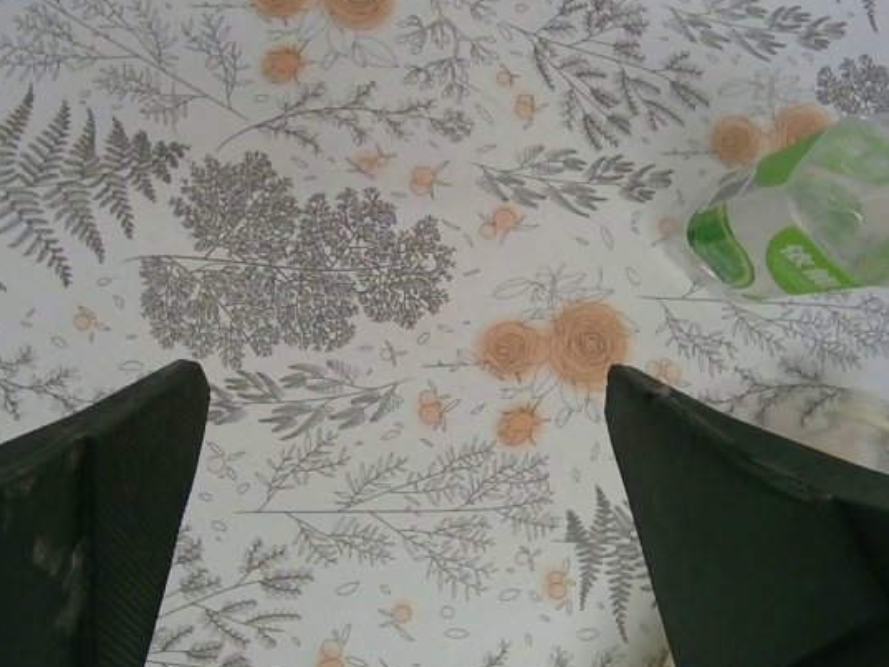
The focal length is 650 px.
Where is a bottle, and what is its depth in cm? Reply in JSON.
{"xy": [831, 214], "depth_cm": 24.5}
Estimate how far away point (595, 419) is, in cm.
33.4
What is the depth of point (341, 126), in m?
0.34
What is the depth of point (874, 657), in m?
0.07
